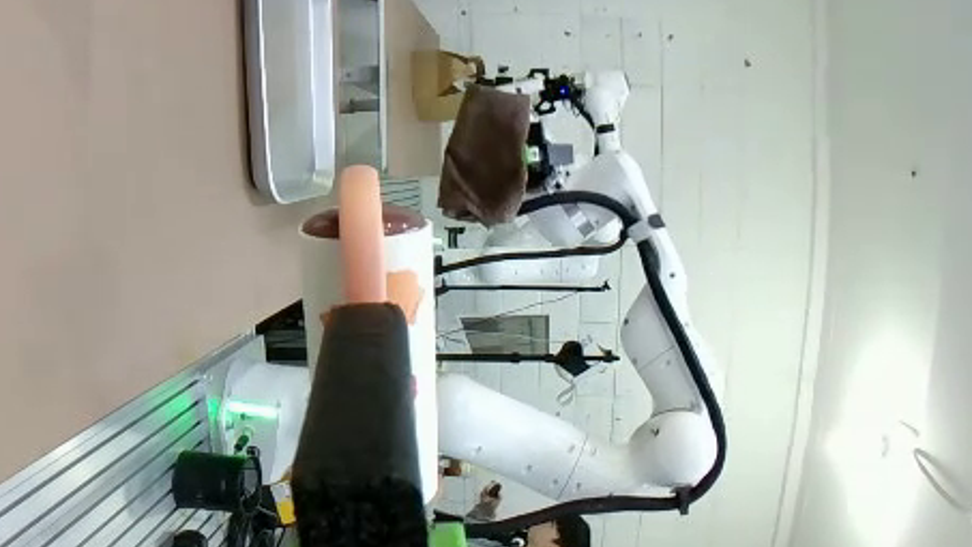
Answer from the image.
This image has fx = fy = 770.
From one end to the other, the brown cloth at (483, 159) is roughly 0.152 meters.
The true width of the brown cloth at (483, 159) is 0.089 meters.
The image puts the brown cloth at (483, 159) at a depth of 0.854 meters.
